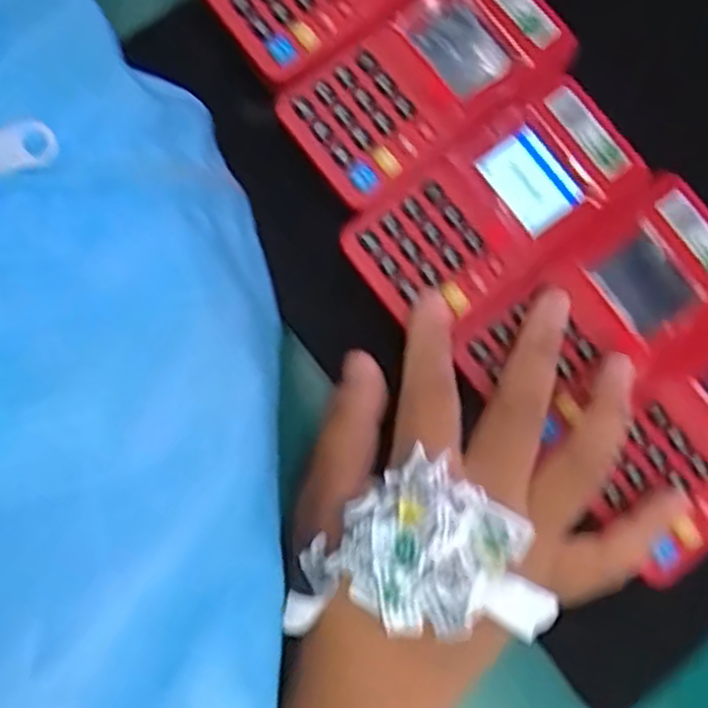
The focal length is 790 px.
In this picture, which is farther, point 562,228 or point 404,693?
point 562,228

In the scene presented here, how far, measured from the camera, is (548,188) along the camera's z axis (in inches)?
12.49

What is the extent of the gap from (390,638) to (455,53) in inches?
9.06

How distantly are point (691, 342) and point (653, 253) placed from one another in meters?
0.038

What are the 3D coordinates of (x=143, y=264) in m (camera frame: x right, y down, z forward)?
(-0.058, -0.025, 0.220)

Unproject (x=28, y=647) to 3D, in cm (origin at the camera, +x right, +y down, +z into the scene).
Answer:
(-6.5, 5.8, 16.3)

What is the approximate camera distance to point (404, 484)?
24.6 cm

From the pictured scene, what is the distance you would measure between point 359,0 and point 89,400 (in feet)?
0.698

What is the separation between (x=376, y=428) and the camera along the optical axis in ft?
0.949

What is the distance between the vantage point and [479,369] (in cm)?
30.9

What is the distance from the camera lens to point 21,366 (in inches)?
7.62

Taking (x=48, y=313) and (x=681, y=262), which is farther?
(x=681, y=262)

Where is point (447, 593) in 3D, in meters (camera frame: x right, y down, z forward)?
(0.028, 0.071, 0.240)

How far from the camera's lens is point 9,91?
0.662 ft

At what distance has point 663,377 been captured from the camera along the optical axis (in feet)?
1.004

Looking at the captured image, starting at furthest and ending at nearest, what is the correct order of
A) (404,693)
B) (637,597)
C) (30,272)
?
(637,597) → (404,693) → (30,272)

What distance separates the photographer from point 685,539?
0.974 feet

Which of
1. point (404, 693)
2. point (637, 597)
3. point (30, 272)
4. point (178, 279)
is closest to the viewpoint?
point (30, 272)

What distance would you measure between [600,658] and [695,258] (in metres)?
0.161

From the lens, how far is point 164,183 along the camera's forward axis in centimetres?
23.0

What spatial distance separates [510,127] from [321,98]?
79mm

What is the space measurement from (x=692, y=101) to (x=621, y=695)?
29.3 cm

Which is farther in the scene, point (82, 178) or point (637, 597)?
point (637, 597)
